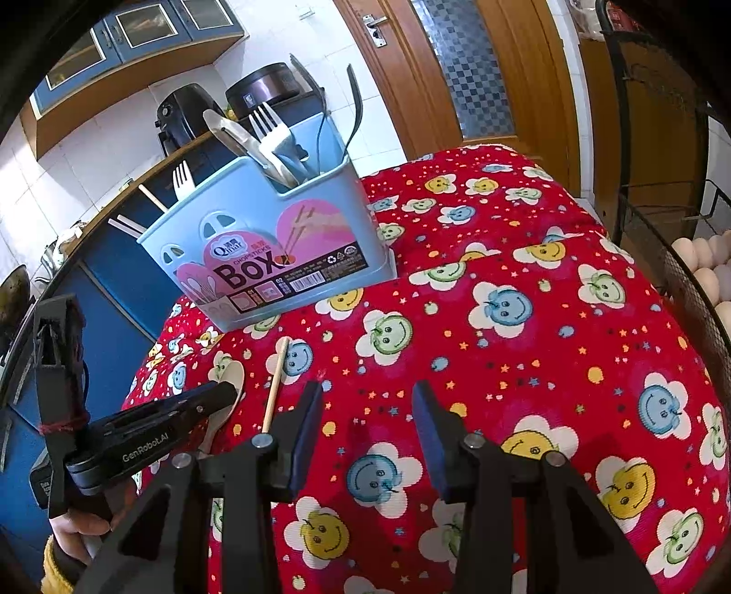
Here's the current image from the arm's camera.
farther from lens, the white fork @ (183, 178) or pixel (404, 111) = pixel (404, 111)
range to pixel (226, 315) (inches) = 9.4
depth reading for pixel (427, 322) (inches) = 6.5
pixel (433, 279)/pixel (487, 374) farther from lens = pixel (433, 279)
